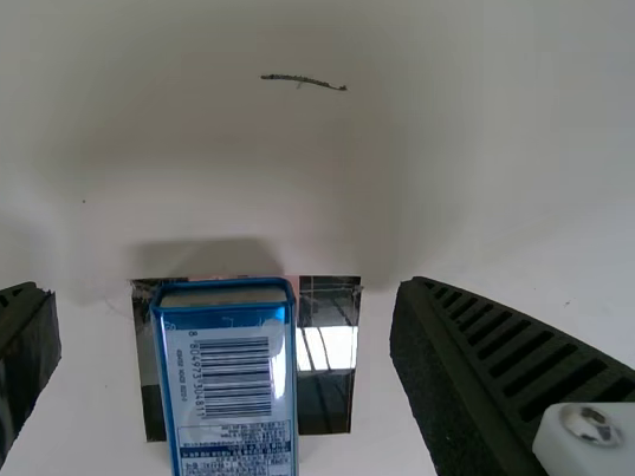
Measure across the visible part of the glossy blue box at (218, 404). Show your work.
Real span ≈ 3.7 cm
Edges: (164, 407), (295, 400)
Span in the image = √((295 − 164)² + (407 − 400)²) = 131 px
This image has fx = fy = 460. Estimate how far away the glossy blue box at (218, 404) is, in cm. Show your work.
Distance = focal length × real span / span in the image = 460 × 3.7 / 131 = 13.0 cm
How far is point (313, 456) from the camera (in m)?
0.163
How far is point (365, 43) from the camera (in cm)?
11.8
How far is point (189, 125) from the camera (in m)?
0.124
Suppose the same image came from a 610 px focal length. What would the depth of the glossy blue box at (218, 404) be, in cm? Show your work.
Distance = focal length × real span / span in the image = 610 × 3.7 / 131 = 17.2 cm
